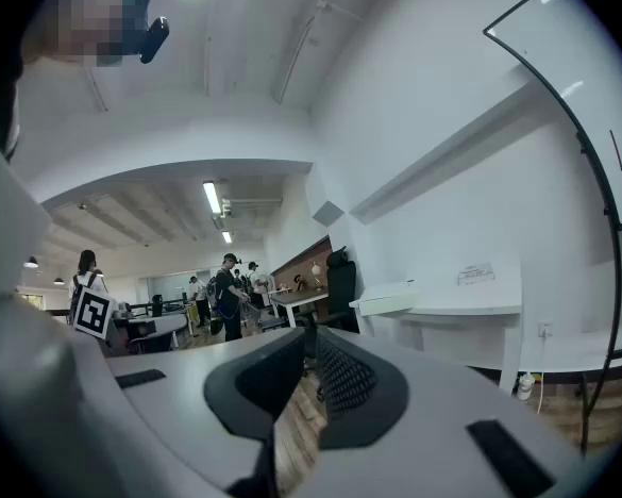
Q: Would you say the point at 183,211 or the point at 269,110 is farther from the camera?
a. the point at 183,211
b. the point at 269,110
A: a.
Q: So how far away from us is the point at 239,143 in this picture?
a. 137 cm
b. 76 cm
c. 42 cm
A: a.
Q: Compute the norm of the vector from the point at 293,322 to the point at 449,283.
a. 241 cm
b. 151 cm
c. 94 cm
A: b.
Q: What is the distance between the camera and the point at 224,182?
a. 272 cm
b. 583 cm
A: a.
